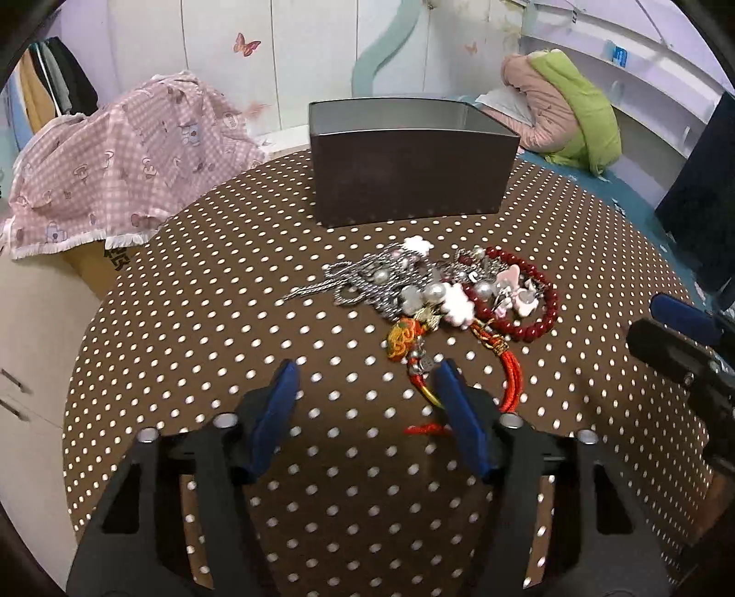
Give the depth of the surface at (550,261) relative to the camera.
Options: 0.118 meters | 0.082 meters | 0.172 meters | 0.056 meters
0.172 meters
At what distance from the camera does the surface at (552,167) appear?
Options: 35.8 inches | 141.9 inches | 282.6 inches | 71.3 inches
35.8 inches
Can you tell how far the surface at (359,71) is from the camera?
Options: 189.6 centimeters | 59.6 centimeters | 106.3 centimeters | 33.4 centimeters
106.3 centimeters
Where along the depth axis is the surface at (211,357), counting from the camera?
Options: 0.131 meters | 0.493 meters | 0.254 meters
0.131 meters
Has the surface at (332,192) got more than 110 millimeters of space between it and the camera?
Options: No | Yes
Yes
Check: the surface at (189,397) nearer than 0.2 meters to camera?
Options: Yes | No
Yes
